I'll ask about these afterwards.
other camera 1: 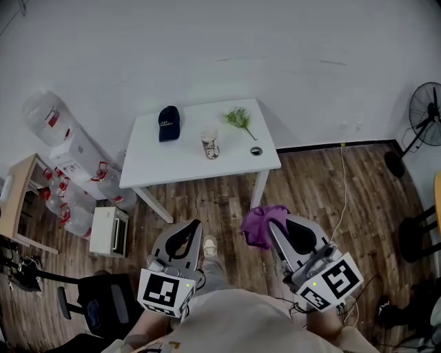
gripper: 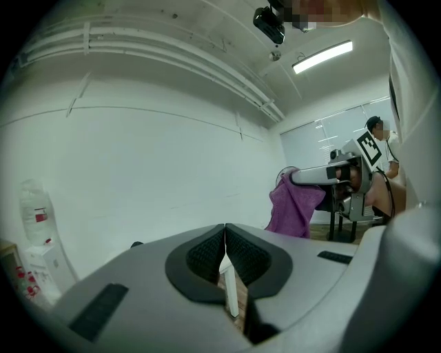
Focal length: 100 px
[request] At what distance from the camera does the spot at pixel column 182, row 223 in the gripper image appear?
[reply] The spot at pixel column 182, row 223 in the gripper image sits about 1.0 meters away.
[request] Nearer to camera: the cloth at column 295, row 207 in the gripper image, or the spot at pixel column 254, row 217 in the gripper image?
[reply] Pretty sure it's the cloth at column 295, row 207 in the gripper image.
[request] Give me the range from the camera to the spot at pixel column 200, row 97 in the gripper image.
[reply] Around 1.4 meters.
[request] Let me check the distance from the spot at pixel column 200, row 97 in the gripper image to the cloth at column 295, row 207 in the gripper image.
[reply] Around 1.8 meters.
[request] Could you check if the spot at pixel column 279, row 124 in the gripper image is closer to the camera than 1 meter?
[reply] No
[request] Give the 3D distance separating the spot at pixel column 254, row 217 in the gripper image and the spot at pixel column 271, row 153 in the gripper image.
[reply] roughly 1.6 meters
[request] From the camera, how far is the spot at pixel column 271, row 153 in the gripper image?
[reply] Maybe 2.4 meters.
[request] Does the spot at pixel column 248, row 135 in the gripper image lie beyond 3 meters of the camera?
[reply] No
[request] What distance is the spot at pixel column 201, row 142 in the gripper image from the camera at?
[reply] 1.3 meters, roughly.
